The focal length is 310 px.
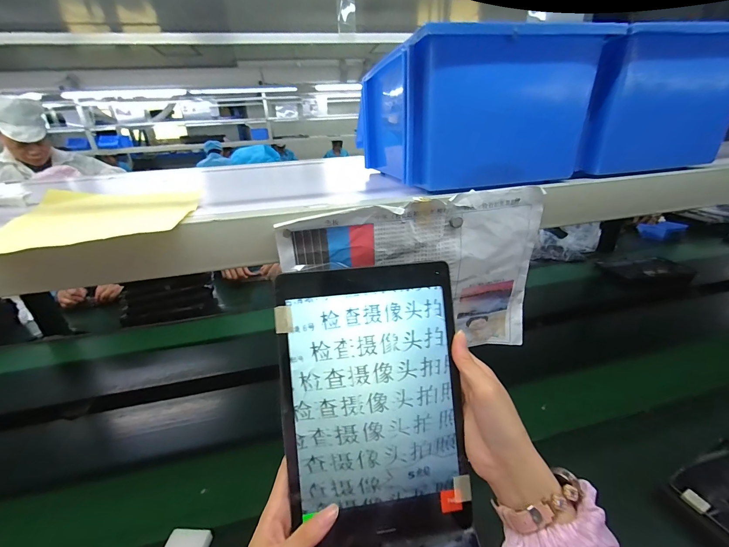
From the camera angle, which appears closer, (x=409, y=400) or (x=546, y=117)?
(x=409, y=400)

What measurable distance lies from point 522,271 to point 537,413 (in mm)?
417

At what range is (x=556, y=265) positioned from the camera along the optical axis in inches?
53.26

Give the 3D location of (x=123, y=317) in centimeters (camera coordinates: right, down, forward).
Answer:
(-74.2, 13.6, 94.8)

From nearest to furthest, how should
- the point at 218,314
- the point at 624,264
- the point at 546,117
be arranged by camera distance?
the point at 546,117, the point at 218,314, the point at 624,264

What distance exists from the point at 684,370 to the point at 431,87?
943 mm

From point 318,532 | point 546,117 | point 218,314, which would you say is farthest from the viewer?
point 218,314

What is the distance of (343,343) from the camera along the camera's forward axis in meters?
0.287

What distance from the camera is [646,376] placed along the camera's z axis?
2.573 ft

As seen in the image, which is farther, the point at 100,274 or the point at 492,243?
the point at 492,243

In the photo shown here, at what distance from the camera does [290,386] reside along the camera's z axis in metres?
0.283

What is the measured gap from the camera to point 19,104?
1.124 metres

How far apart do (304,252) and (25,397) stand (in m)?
0.974

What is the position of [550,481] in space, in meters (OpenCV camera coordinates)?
(0.150, 0.168, 0.249)

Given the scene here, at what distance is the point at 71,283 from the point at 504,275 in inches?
17.19

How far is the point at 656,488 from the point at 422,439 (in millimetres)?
457

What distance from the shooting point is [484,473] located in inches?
10.58

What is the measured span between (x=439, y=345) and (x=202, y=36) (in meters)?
0.968

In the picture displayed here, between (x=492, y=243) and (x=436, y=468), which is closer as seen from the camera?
(x=436, y=468)

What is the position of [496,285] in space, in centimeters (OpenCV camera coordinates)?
(16.5, 1.6, 38.5)

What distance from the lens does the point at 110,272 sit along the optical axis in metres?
0.263

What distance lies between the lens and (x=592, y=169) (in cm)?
36.2

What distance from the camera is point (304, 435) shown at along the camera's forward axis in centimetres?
27.7
